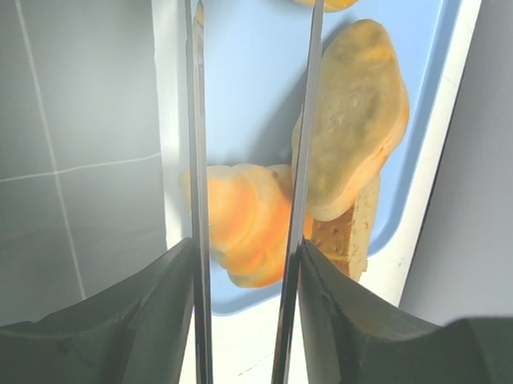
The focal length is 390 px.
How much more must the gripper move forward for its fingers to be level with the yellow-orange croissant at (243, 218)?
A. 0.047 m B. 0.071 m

A. 0.047 m

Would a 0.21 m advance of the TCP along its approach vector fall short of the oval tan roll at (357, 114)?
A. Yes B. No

B. No

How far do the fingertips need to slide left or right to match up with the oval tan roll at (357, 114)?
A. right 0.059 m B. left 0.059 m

A. right 0.059 m

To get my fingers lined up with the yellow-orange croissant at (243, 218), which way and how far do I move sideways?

left 0.005 m

